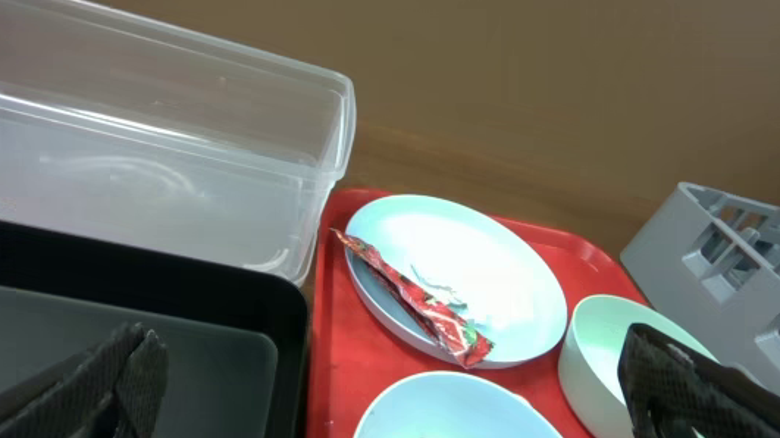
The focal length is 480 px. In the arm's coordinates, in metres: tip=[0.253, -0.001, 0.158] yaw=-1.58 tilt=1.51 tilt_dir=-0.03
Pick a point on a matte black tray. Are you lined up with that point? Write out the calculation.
Matte black tray: at (31, 290)
Where the gripper would land if lowered vertically: below the image
Gap right in the image ≈ -0.161 m
Gap up in the image ≈ 0.136 m
Image right, in the arm's axes = (cos(yaw), sin(yaw)) = (cos(-1.58), sin(-1.58)) = (-0.009, -1.000)
Image up, in the arm's axes = (-sin(yaw), cos(yaw)) = (1.000, -0.009)
Move = gap right × image right + gap up × image up = -0.161 × (-0.009, -1.000) + 0.136 × (1.000, -0.009) = (0.137, 0.160) m
New position = tip + move = (0.253, -0.001) + (0.137, 0.160) = (0.390, 0.159) m
Length of the move = √(0.137² + 0.160²) = 0.211 m
Lined up (within 0.02 m)? 0.211 ≥ 0.02, so no
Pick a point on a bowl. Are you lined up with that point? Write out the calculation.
Bowl: at (439, 407)
Where the gripper would land if lowered vertically: below the image
Gap right in the image ≈ 0.068 m
Gap up in the image ≈ 0.089 m
Image right, in the arm's axes = (cos(yaw), sin(yaw)) = (cos(-1.58), sin(-1.58)) = (-0.009, -1.000)
Image up, in the arm's axes = (-sin(yaw), cos(yaw)) = (1.000, -0.009)
Move = gap right × image right + gap up × image up = 0.068 × (-0.009, -1.000) + 0.089 × (1.000, -0.009) = (0.088, -0.069) m
New position = tip + move = (0.253, -0.001) + (0.088, -0.069) = (0.341, -0.070) m
Length of the move = √(0.088² + (-0.069)²) = 0.112 m
Lined up (within 0.02 m)? 0.112 ≥ 0.02, so no
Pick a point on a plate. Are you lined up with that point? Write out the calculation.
Plate: at (437, 238)
Where the gripper would land if lowered vertically: below the image
Gap right in the image ≈ 0.093 m
Gap up in the image ≈ 0.283 m
Image right, in the arm's axes = (cos(yaw), sin(yaw)) = (cos(-1.58), sin(-1.58)) = (-0.009, -1.000)
Image up, in the arm's axes = (-sin(yaw), cos(yaw)) = (1.000, -0.009)
Move = gap right × image right + gap up × image up = 0.093 × (-0.009, -1.000) + 0.283 × (1.000, -0.009) = (0.282, -0.096) m
New position = tip + move = (0.253, -0.001) + (0.282, -0.096) = (0.535, -0.097) m
Length of the move = √(0.282² + (-0.096)²) = 0.298 m
Lined up (within 0.02 m)? 0.298 ≥ 0.02, so no
